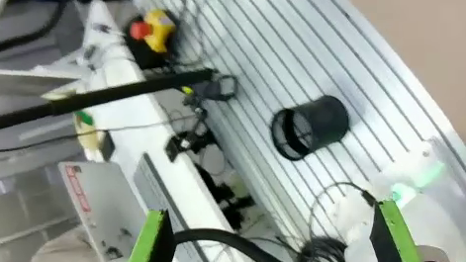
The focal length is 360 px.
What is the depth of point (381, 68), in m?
0.494
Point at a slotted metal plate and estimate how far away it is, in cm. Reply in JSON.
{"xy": [329, 46], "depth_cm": 55.0}
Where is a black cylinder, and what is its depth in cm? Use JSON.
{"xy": [310, 127], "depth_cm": 50.3}
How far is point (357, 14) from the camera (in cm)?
50.2
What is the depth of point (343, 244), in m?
0.612
